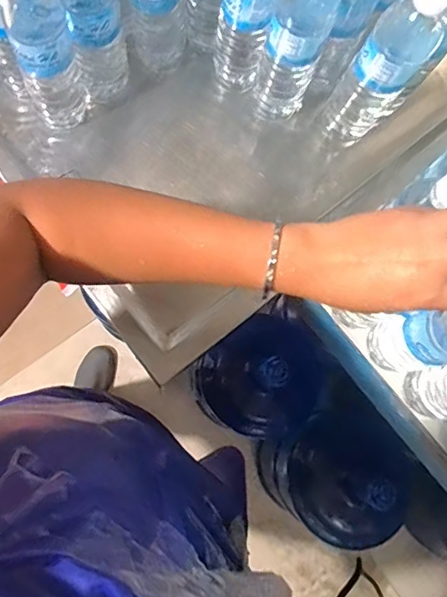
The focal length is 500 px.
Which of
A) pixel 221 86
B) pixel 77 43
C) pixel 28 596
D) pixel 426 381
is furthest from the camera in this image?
pixel 221 86

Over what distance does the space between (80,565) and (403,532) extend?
1371 millimetres

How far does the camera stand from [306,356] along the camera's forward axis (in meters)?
1.066

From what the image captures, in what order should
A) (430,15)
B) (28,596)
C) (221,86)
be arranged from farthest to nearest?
(221,86)
(430,15)
(28,596)

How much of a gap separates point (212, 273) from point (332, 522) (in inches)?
33.91

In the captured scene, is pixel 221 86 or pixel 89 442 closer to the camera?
pixel 89 442

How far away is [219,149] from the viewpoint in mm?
624

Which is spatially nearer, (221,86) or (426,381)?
(426,381)

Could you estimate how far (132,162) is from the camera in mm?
619

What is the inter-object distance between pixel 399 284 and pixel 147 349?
288 millimetres

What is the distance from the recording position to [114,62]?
588mm

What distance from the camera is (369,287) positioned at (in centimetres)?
35.2

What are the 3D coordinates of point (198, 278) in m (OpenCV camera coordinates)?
(-0.019, -0.015, 0.365)

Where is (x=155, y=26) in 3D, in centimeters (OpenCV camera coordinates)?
(-8.2, -33.0, 58.4)

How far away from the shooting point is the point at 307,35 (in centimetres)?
48.2

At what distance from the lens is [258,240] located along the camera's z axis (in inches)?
14.03

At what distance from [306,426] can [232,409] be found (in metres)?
0.155

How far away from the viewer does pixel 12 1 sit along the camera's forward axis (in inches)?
16.42

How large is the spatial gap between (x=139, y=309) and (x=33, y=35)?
0.293 metres

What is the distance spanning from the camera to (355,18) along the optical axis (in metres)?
0.507

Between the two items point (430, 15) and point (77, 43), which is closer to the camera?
point (430, 15)

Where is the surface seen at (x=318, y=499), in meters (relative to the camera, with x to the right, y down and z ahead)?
(0.188, 0.402, 1.060)

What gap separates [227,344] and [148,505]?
795mm
